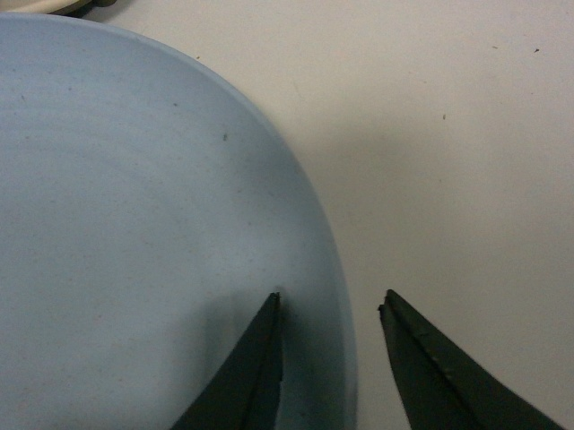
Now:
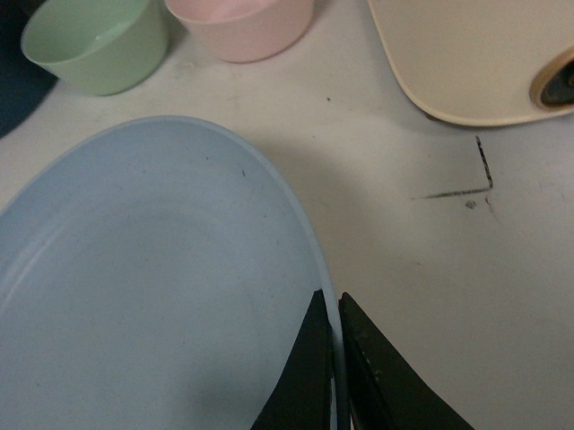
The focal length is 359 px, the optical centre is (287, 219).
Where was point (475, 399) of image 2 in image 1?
out of view
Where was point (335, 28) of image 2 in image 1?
out of view
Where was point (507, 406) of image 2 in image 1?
out of view
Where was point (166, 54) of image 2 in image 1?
out of view
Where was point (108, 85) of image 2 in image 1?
out of view
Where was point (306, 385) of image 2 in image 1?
on the gripper
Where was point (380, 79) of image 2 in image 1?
out of view
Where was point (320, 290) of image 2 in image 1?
on the gripper
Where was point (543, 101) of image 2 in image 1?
out of view
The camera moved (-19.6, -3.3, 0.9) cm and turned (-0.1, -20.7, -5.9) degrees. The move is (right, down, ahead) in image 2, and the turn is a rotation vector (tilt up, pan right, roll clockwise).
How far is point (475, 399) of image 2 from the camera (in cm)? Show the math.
Match in image 1: out of view, so can't triangulate
Depth by eye ≈ 14.0 cm
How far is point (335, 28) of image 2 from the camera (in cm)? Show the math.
Match in image 1: out of view, so can't triangulate
Depth by eye ≈ 26.2 cm
